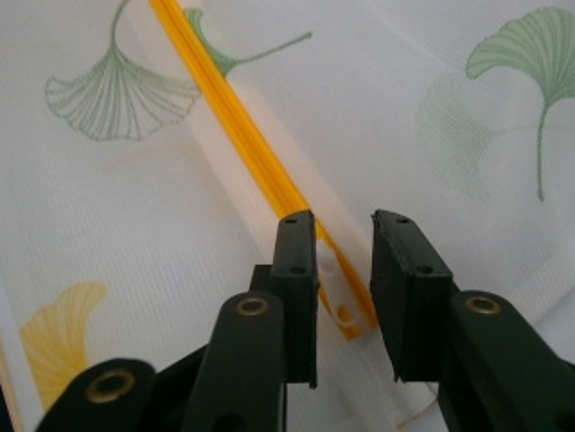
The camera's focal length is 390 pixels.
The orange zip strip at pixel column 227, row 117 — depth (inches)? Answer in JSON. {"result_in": 6}
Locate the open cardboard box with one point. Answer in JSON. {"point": null}
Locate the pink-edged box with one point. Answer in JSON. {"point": null}
